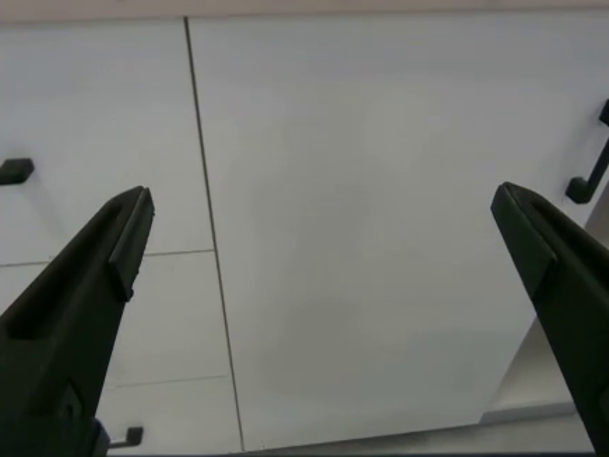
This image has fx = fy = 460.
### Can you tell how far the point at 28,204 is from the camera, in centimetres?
roughly 39.4 centimetres

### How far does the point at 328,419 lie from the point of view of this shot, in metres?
roughly 0.687 metres

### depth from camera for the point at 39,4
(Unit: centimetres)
roughly 28.8 centimetres

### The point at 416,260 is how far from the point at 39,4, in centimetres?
roughly 39.9 centimetres

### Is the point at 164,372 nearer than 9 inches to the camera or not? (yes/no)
no

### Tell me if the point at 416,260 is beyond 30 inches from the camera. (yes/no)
no

